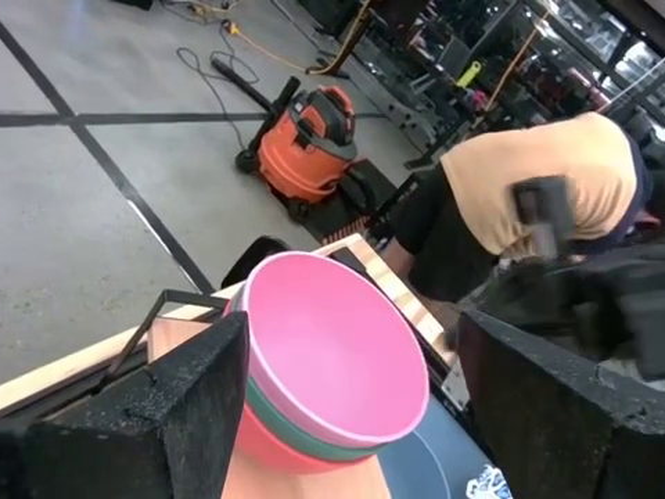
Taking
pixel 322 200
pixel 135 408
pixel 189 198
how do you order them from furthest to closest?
pixel 322 200
pixel 189 198
pixel 135 408

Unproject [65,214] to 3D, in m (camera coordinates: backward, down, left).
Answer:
(-1.470, -0.119, 0.900)

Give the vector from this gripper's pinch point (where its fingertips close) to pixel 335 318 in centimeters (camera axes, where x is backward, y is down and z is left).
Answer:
(-22.3, 3.1, 0.4)

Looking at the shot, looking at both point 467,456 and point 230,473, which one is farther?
point 467,456

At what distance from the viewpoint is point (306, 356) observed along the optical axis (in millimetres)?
314

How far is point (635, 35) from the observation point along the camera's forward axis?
3.231 metres

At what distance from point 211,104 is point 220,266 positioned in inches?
47.99

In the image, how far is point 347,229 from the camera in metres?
2.425

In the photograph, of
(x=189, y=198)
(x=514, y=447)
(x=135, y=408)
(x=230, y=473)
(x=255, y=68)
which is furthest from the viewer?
(x=255, y=68)

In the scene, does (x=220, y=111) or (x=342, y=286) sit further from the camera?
(x=220, y=111)

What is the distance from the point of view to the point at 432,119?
4.365 meters

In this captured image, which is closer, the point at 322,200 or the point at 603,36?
the point at 322,200

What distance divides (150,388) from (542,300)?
28.4cm

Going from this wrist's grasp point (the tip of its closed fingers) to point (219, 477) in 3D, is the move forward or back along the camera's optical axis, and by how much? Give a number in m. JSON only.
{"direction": "back", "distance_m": 0.028}

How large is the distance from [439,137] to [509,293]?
13.743 feet

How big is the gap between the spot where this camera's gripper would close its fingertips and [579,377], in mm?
51

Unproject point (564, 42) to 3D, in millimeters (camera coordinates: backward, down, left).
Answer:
(-3379, -1535, -1716)

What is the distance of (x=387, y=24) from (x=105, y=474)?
13.178 feet

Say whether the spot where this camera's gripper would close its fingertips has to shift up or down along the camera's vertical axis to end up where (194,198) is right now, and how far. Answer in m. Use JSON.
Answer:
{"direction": "up", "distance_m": 0.239}

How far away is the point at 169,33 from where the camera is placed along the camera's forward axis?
2809 mm

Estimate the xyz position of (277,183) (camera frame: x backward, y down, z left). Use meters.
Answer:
(-2.205, -0.323, 0.272)

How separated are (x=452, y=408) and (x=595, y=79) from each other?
11.557 feet

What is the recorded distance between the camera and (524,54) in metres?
3.459

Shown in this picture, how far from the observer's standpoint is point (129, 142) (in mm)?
1905

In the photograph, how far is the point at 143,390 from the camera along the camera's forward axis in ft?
0.213

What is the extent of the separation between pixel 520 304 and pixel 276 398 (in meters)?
0.177

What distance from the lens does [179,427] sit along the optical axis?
62 mm
